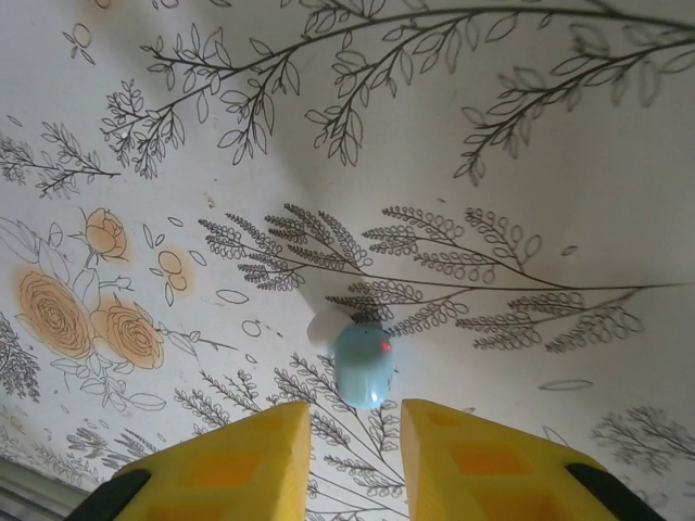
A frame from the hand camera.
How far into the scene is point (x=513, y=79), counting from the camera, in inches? Point (x=513, y=79) sits about 3.0 in away.
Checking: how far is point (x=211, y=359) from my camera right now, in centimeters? Point (x=211, y=359) sits about 14.0 cm away.
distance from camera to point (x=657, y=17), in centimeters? About 6.6 cm.
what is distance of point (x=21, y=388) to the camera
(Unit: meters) Estimated at 0.203 m.
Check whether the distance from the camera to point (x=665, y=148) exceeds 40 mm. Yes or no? yes
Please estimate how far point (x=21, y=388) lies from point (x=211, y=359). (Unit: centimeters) About 13.3 cm apart.
